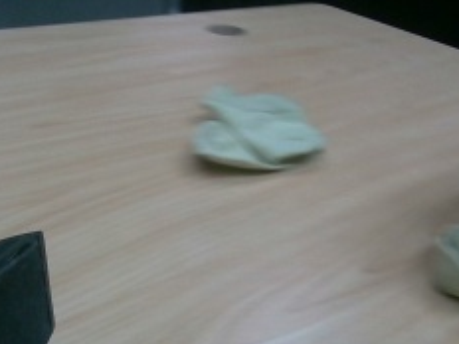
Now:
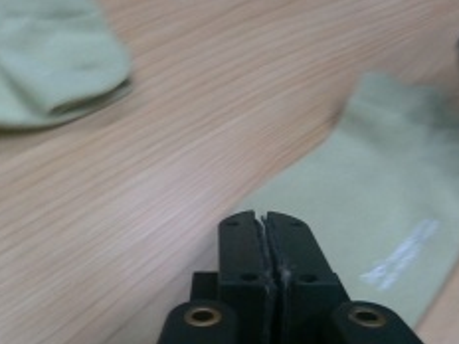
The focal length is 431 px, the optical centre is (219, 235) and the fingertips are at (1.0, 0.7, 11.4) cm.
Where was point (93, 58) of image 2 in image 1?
[298, 135]
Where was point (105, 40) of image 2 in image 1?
[305, 126]
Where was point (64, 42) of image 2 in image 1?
[279, 126]
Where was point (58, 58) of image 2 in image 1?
[276, 134]
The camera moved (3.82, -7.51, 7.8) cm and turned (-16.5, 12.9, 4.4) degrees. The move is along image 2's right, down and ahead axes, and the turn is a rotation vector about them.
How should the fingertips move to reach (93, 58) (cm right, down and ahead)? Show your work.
In image 1: (298, 135)
Lens distortion: small
Without the rotation = (298, 135) rotated by (16.5, -12.9, -4.4) degrees = (189, -10)
Shift in x = 189 - 93 = 96 px
Pixels from centre = 189 - 219 = -30 px
Depth = (focal length · move right - pixels from centre · move ahead) / shift = (431 · 3.82 - (-30) · 7.8) / 96 = (1646.42 - (-234)) / 96 = 1880.42 / 96 = 19.6 cm
Right of the camera = (x - centre x) · depth / focal length = (93 - 219) · 19.6 / 431 = -5.7 cm
Down from the camera = (y - centre y) · depth / focal length = (58 - 235) · 19.6 / 431 = -8.0 cm
Offset = (right, down, depth) - fingertips = (-5.7, -8.0, 19.6) - (1.0, 0.7, 11.4) = (-6.7, -8.7, 8.2) cm
Between the fingers? no
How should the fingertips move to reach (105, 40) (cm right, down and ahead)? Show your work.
In image 1: (305, 126)
Lens distortion: small
Without the rotation = (305, 126) rotated by (16.5, -12.9, -4.4) degrees = (196, -21)
Shift in x = 196 - 105 = 91 px
Pixels from centre = 196 - 219 = -23 px
Depth = (focal length · move right - pixels from centre · move ahead) / shift = (431 · 3.82 - (-23) · 7.8) / 91 = (1646.42 - (-179.4)) / 91 = 1825.82 / 91 = 20.1 cm
Right of the camera = (x - centre x) · depth / focal length = (105 - 219) · 20.1 / 431 = -5.3 cm
Down from the camera = (y - centre y) · depth / focal length = (40 - 235) · 20.1 / 431 = -9.1 cm
Offset = (right, down, depth) - fingertips = (-5.3, -9.1, 20.1) - (1.0, 0.7, 11.4) = (-6.3, -9.8, 8.7) cm
Between the fingers? no
